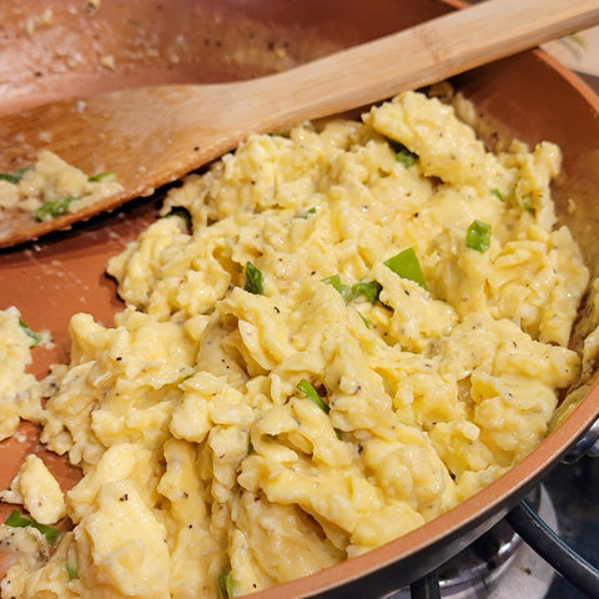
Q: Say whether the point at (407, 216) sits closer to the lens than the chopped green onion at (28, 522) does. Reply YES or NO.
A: NO
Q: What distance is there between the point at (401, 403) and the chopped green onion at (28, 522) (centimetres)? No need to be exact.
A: 10 centimetres
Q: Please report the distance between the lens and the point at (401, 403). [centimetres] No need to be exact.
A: 29 centimetres
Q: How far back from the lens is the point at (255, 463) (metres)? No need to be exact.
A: 0.27 metres
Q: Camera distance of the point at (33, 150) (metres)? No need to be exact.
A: 0.37 metres
